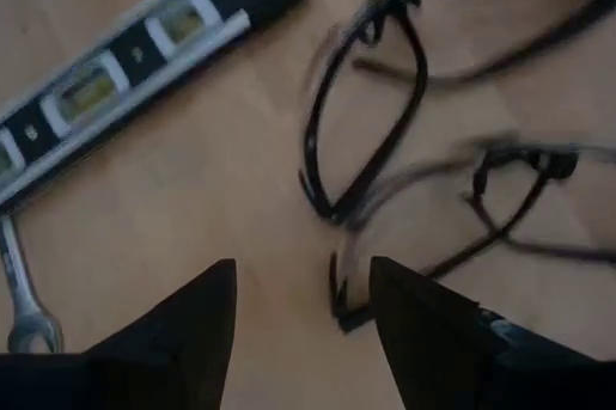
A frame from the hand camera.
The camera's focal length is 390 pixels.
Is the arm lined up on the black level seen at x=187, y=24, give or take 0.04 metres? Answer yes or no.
No.

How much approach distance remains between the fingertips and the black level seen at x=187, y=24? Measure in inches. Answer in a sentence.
The approach depth from the fingertips to the black level seen at x=187, y=24 is about 4.2 inches.

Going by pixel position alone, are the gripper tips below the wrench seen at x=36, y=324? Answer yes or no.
No.

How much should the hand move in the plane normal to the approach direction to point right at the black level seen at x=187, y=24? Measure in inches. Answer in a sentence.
To center the black level seen at x=187, y=24 on the tool axis, the gripper moves 1.9 inches to the left and 3.0 inches up.

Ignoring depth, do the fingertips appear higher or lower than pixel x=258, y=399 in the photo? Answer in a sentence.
The fingertips are higher in the photo.

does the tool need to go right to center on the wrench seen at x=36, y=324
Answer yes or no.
No.

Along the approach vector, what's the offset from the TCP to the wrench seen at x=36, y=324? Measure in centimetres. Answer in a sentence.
In the pointing direction, the distance still to close between the jaws and the wrench seen at x=36, y=324 is 7.0 centimetres.

